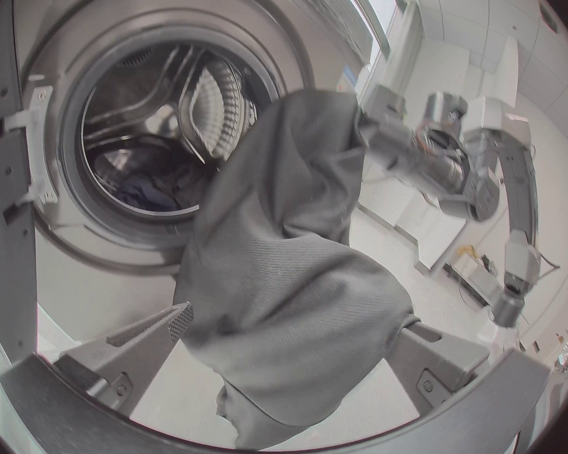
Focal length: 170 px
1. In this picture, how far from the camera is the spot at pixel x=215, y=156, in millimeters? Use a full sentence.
Measured from the camera, the spot at pixel x=215, y=156 is 491 mm away.
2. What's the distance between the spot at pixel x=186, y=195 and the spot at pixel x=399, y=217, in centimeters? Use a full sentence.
The vector from the spot at pixel x=186, y=195 to the spot at pixel x=399, y=217 has a length of 216.0 cm.
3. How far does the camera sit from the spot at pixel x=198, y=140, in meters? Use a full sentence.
Along the camera's viewing axis, the spot at pixel x=198, y=140 is 0.421 m out.
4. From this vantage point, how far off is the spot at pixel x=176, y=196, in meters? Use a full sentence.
From the viewpoint of this photo, the spot at pixel x=176, y=196 is 0.347 m away.
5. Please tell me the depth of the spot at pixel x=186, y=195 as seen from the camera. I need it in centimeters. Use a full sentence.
Along the camera's viewing axis, the spot at pixel x=186, y=195 is 36.2 cm out.
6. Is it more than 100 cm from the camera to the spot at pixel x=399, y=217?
Yes.
